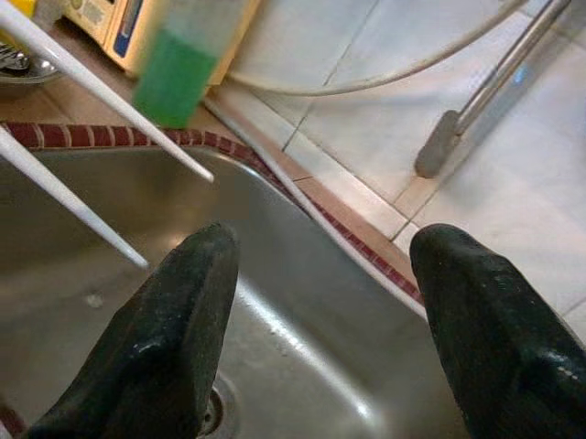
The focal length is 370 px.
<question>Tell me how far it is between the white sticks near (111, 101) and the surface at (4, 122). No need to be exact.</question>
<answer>17 centimeters</answer>
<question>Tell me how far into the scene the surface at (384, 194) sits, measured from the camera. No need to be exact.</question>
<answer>45 centimeters</answer>
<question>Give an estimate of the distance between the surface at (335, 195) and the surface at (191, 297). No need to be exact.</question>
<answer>42 centimeters</answer>
